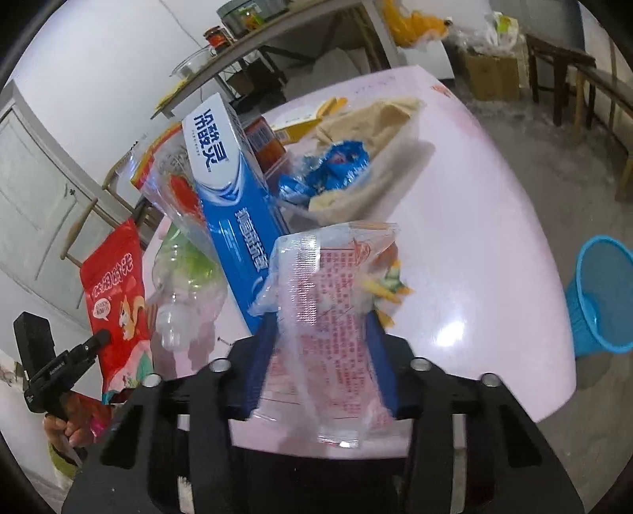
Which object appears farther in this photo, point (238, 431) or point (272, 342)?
point (238, 431)

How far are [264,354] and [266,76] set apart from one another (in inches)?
81.91

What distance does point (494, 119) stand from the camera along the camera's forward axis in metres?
0.826

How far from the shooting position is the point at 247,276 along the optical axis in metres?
0.139

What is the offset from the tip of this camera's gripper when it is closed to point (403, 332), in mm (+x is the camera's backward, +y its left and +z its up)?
(-30, -55, -14)

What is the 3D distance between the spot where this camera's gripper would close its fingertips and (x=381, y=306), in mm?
63

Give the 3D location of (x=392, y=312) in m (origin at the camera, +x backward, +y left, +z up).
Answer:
(-0.170, -0.050, -0.038)

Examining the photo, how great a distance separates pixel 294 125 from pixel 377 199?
228 mm

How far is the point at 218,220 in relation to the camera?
0.466 feet

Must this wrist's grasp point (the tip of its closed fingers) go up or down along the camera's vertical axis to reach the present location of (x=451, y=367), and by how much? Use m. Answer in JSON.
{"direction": "down", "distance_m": 0.034}

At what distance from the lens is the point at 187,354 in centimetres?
23.8

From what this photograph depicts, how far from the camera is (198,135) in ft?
0.484

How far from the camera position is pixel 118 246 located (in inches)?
8.63

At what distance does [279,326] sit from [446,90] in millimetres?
445

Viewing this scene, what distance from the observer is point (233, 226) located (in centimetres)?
14.1

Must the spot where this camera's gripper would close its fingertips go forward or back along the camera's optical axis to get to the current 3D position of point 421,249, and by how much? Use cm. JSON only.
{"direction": "forward", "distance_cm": 5.6}

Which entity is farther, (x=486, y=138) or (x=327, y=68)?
(x=327, y=68)

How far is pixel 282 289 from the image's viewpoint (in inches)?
4.53

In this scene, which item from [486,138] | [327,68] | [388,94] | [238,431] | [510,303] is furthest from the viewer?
[327,68]

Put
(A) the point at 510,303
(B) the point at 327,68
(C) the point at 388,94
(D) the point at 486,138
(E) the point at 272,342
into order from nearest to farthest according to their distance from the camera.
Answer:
(E) the point at 272,342
(A) the point at 510,303
(D) the point at 486,138
(C) the point at 388,94
(B) the point at 327,68

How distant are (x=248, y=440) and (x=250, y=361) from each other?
0.146 meters

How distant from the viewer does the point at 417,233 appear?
0.195m

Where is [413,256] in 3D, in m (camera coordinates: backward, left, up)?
(-0.185, -0.072, 0.003)

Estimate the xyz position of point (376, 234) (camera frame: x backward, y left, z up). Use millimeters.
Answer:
(-127, -28, 14)

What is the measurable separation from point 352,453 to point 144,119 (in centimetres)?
210.5

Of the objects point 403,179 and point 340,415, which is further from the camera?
point 403,179
